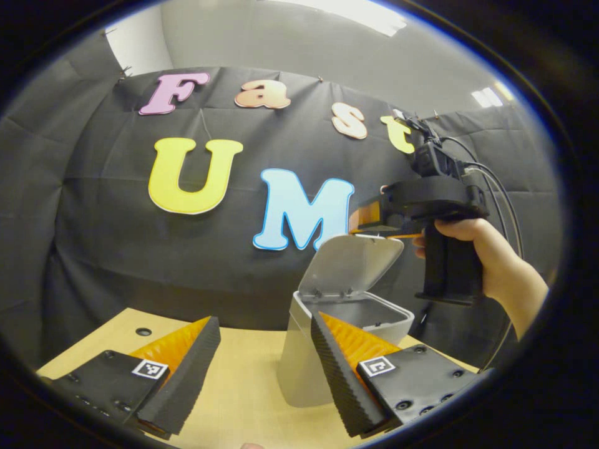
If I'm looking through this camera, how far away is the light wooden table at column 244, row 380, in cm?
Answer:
Its depth is about 35.5 cm.
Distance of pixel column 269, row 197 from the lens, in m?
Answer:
I'd estimate 0.715 m.
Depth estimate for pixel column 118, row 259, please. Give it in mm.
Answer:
Its depth is about 525 mm.
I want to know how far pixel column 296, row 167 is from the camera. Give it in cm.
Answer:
Depth: 76.7 cm.
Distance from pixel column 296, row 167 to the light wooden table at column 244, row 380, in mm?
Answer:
About 840 mm apart.
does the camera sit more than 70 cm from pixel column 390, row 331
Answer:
Nope
